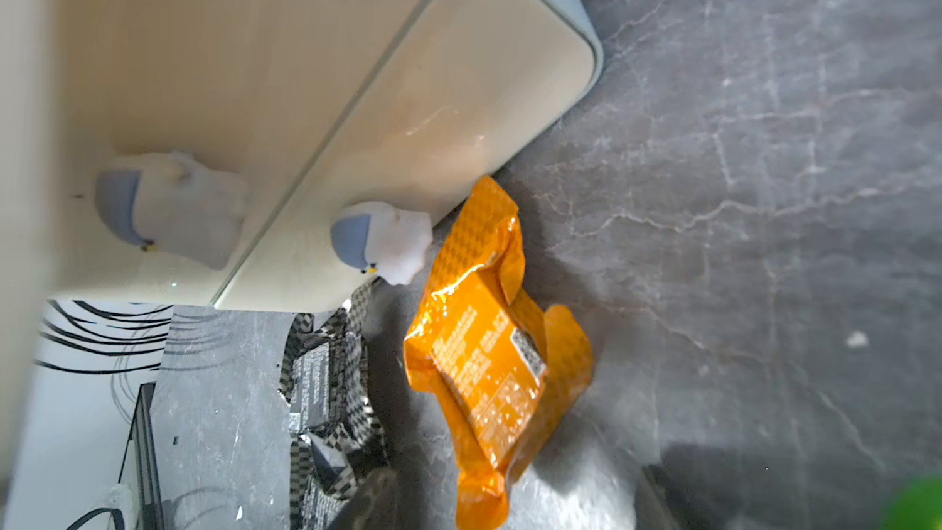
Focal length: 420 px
claw alignment to the orange packet	left by 0.2 inches, up by 0.5 inches
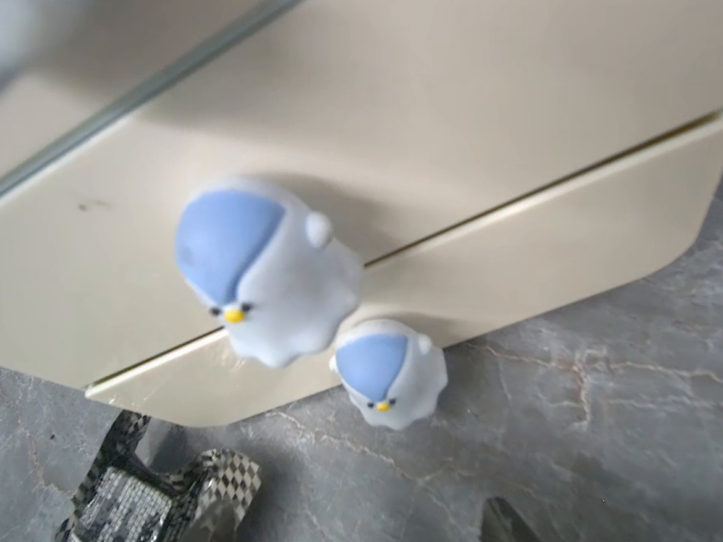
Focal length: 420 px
claw alignment to the plush bird at pixel (x=269, y=271)	left by 0.6 inches, up by 2.3 inches
